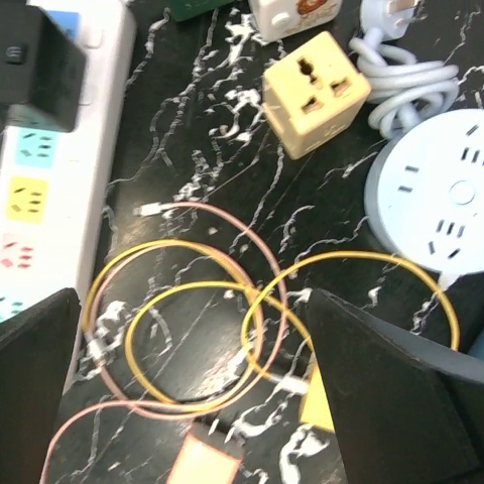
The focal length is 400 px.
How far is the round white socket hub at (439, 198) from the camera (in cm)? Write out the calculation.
Physical size ≈ 9.5 cm
Opposite edges: (439, 116), (439, 271)
Size in pixels = 271 - 116 = 155 px
Distance from the camera = focal length * physical size / size in pixels = 400 * 9.5 / 155 = 24.5 cm
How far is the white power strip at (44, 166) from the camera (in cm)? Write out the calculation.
Physical size ≈ 8.1 cm
Opposite edges: (1, 158), (108, 178)
Size in pixels = sqrt((108 - 1)^2 + (178 - 158)^2) = 109 px
Distance from the camera = focal length * physical size / size in pixels = 400 * 8.1 / 109 = 29.7 cm
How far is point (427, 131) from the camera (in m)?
0.238
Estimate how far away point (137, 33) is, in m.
0.311
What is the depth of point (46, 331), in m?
0.118
